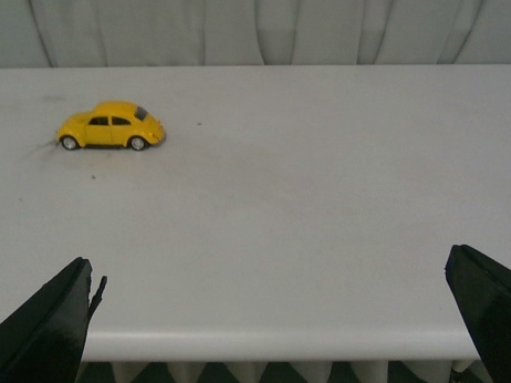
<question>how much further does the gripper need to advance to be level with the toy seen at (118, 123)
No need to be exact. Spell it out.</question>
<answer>Three hundred sixty-one millimetres.</answer>
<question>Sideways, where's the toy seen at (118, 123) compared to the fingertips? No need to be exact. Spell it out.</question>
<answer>Left by one hundred fifteen millimetres.</answer>
